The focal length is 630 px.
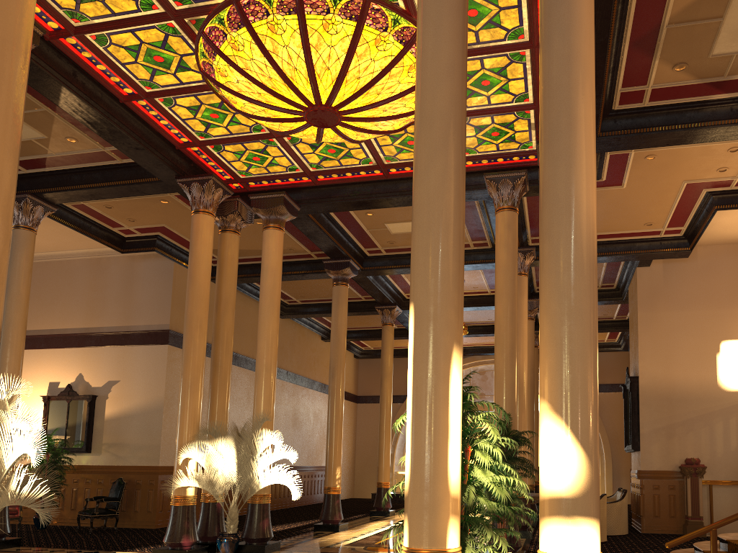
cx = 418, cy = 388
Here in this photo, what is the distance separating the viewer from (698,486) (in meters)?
13.0

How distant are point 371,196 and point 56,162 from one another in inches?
200

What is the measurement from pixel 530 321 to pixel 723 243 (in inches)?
198

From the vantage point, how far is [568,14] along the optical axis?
3927 mm

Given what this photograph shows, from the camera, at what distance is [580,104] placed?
12.7 feet

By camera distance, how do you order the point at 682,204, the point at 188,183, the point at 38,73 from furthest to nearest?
the point at 682,204 > the point at 188,183 > the point at 38,73

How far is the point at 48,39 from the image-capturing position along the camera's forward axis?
704cm

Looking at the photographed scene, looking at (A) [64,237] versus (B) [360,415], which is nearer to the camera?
(A) [64,237]

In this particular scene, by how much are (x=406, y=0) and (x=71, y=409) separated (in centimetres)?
1171

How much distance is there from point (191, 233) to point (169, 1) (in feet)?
12.7

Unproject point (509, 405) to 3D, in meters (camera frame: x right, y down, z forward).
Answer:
(1.35, 0.26, 9.31)

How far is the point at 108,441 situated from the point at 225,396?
16.8 feet

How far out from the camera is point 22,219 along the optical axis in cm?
1066

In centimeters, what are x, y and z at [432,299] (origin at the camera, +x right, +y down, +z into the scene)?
(8, -55, 389)

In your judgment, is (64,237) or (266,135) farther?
(64,237)

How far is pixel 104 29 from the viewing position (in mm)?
6887

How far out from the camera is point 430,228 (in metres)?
3.95

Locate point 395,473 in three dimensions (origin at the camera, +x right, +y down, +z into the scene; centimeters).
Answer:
(-91, 356, 2613)

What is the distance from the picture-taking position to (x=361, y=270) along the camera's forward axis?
1462 centimetres

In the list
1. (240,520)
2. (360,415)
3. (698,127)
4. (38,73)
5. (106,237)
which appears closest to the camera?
(38,73)

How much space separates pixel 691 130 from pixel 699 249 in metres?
6.14

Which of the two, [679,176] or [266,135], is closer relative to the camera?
[266,135]

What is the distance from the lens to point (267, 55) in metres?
6.74
